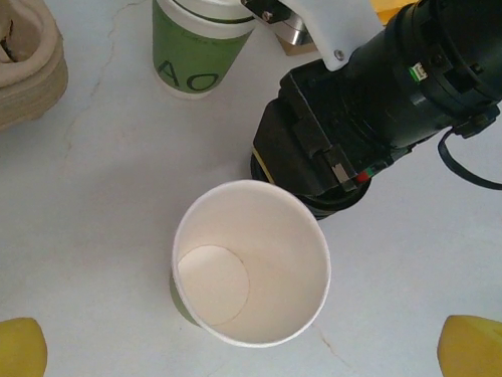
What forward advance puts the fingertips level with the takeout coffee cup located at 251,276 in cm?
18.0 cm
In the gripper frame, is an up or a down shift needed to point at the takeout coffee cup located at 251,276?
down
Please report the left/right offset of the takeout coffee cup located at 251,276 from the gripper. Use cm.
right by 1.0 cm
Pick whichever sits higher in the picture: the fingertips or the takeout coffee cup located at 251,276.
the takeout coffee cup located at 251,276
